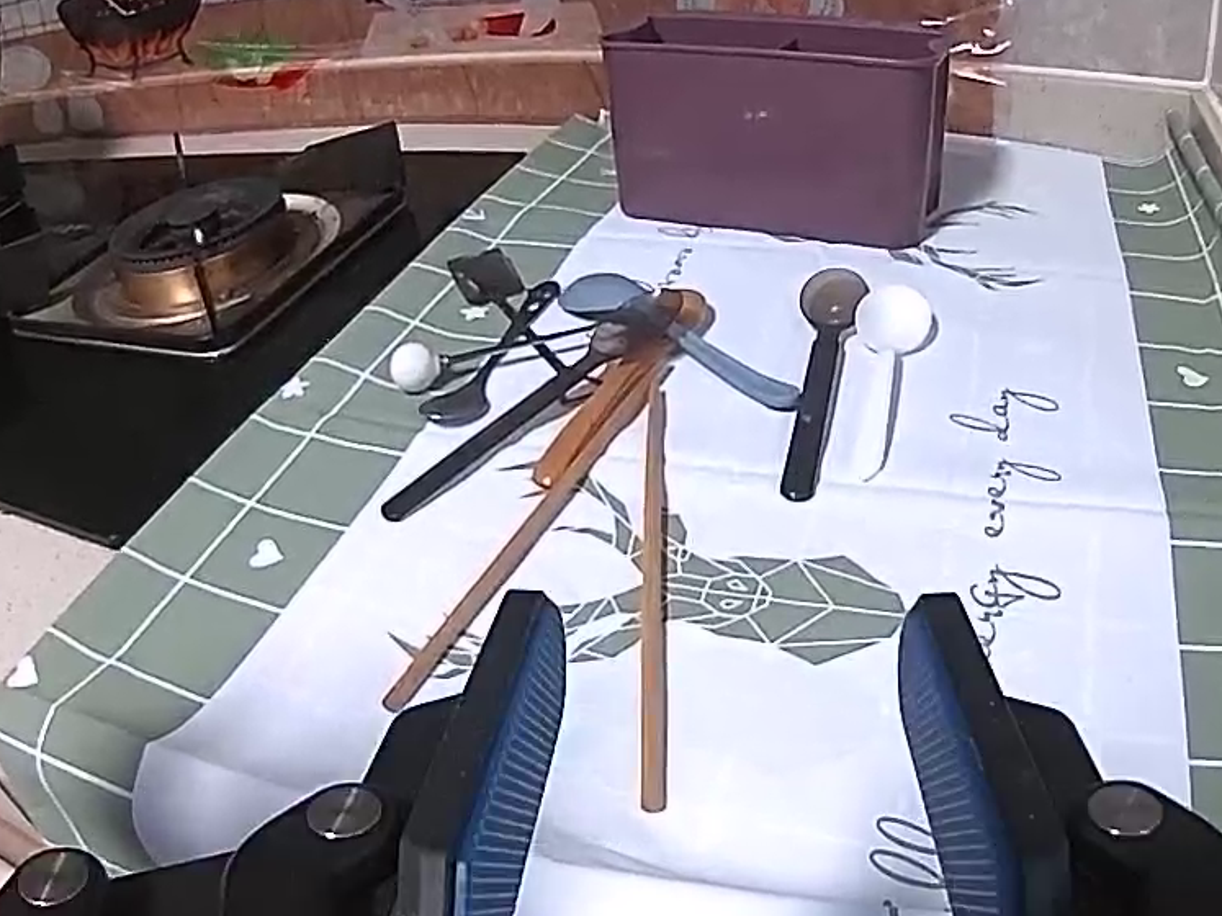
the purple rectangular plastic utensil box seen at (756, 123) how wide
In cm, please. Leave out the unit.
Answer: 18.3
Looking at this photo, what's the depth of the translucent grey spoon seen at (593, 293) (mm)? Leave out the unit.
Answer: 482
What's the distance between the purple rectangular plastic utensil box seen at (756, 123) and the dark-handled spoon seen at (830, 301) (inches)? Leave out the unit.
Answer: 4.5
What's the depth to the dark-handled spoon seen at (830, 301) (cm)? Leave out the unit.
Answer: 47.2
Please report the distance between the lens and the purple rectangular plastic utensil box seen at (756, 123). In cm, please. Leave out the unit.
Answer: 52.3
